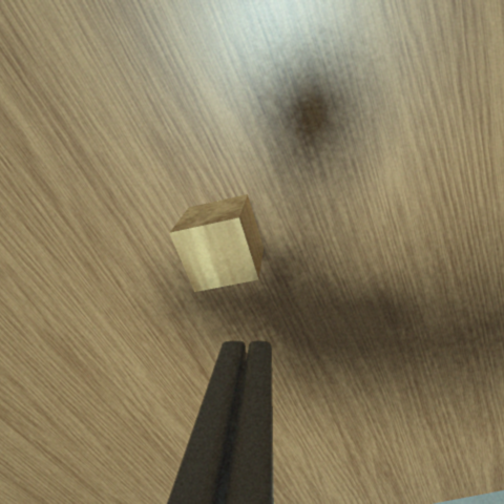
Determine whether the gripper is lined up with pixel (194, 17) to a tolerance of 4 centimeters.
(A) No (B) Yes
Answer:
A
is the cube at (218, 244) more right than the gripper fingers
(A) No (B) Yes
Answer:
A
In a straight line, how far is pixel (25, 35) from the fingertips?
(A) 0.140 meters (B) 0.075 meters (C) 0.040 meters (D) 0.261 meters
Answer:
A
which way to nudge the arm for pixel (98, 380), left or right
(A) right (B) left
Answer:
B
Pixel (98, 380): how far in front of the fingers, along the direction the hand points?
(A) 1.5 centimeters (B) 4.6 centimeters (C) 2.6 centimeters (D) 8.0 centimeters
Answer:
D
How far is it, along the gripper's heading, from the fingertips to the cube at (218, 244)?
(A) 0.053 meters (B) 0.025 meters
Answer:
A
